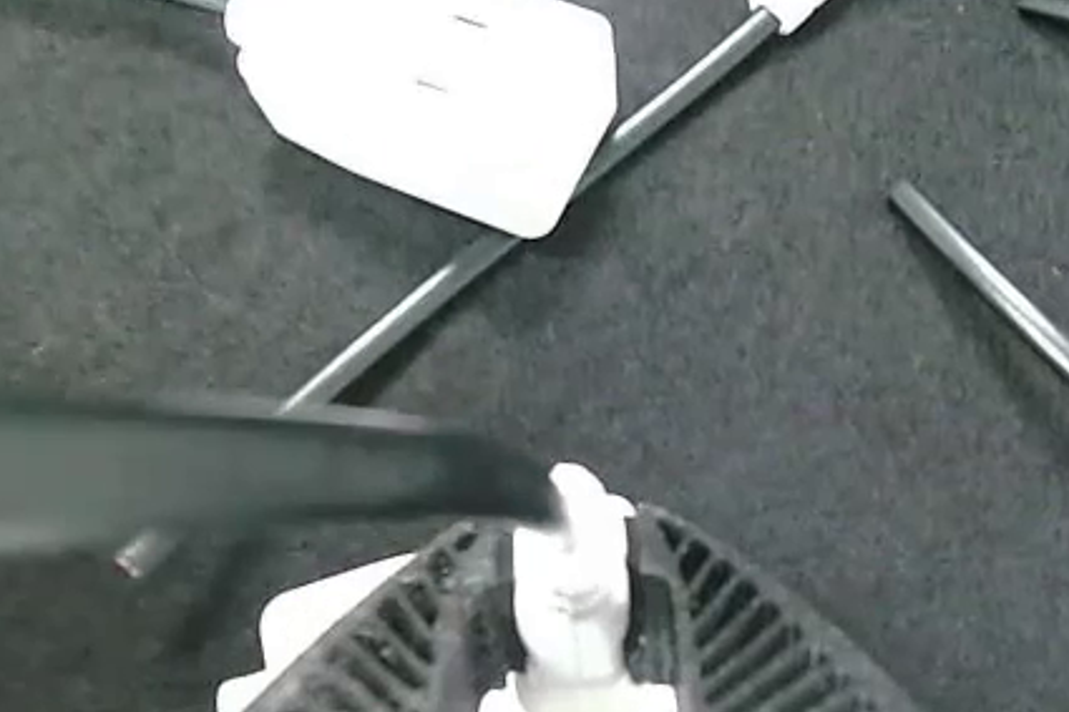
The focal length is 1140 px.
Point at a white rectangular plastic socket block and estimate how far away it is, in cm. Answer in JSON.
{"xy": [459, 86], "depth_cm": 15.8}
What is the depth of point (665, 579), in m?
0.119
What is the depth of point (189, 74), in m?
0.179
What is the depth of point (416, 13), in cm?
16.2
